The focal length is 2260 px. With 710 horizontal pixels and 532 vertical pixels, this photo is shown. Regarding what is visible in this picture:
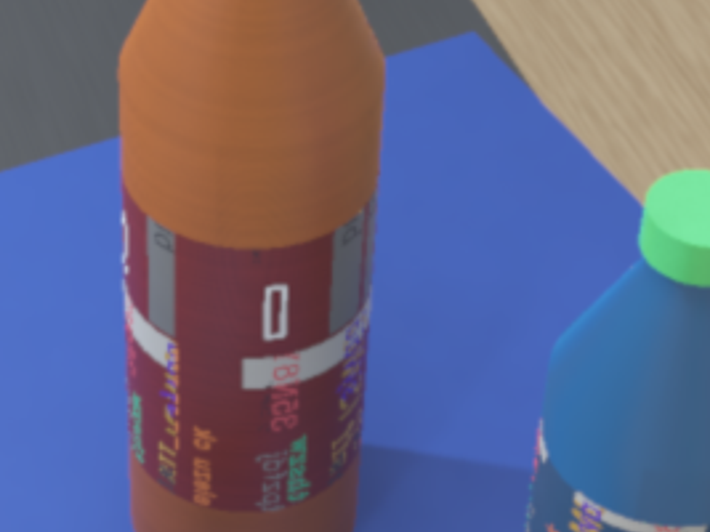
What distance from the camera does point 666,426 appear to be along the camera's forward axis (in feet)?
1.93

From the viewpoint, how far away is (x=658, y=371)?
23.05 inches

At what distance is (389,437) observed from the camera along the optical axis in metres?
0.79

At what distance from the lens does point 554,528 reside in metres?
0.63

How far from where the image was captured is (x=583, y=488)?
0.61 metres

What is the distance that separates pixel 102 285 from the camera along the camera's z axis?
33.23 inches

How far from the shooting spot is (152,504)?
728 millimetres

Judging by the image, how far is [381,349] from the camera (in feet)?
2.71

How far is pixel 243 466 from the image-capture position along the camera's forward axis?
0.70 m
